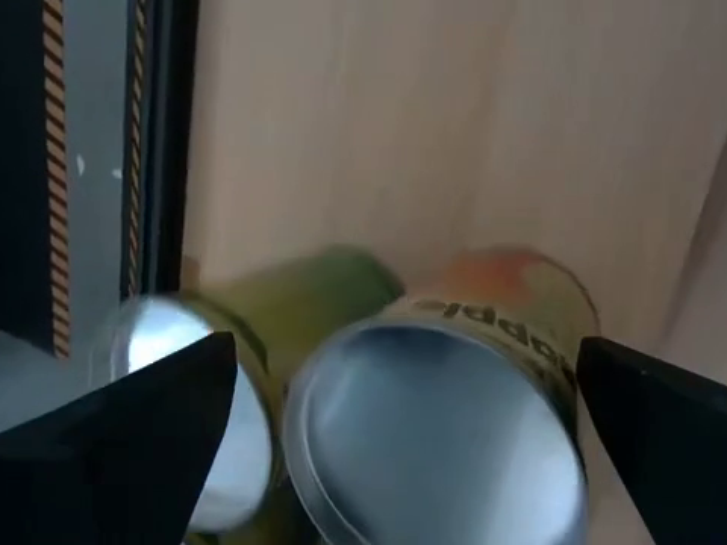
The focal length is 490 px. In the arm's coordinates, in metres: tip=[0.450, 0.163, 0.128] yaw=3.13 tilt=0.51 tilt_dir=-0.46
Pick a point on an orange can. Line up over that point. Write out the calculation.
Orange can: at (433, 439)
Where the gripper would land: (420, 362)
Gap right in the image ≈ 0.006 m
Gap up in the image ≈ -0.013 m
Image right, in the arm's axes = (cos(yaw), sin(yaw)) = (cos(3.13), sin(3.13)) = (-1.000, 0.012)
Image up, in the arm's axes = (-sin(yaw), cos(yaw)) = (-0.012, -1.000)
Move = gap right × image right + gap up × image up = 0.006 × (-1.000, 0.012) + (-0.013) × (-0.012, -1.000) = (-0.006, 0.013) m
New position = tip + move = (0.450, 0.163) + (-0.006, 0.013) = (0.444, 0.176) m
Length of the move = √((-0.006)² + 0.013²) = 0.014 m
Lined up before the move (within 0.02 m)? 0.014 < 0.02, so yes
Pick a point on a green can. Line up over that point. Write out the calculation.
Green can: at (241, 451)
Where the gripper would land: (420, 362)
Gap right in the image ≈ -0.041 m
Gap up in the image ≈ -0.024 m
Image right, in the arm's axes = (cos(yaw), sin(yaw)) = (cos(3.13), sin(3.13)) = (-1.000, 0.012)
Image up, in the arm's axes = (-sin(yaw), cos(yaw)) = (-0.012, -1.000)
Move = gap right × image right + gap up × image up = -0.041 × (-1.000, 0.012) + (-0.024) × (-0.012, -1.000) = (0.041, 0.024) m
New position = tip + move = (0.450, 0.163) + (0.041, 0.024) = (0.491, 0.187) m
Length of the move = √(0.041² + 0.024²) = 0.048 m
Lined up before the move (within 0.02 m)? 0.048 ≥ 0.02, so no
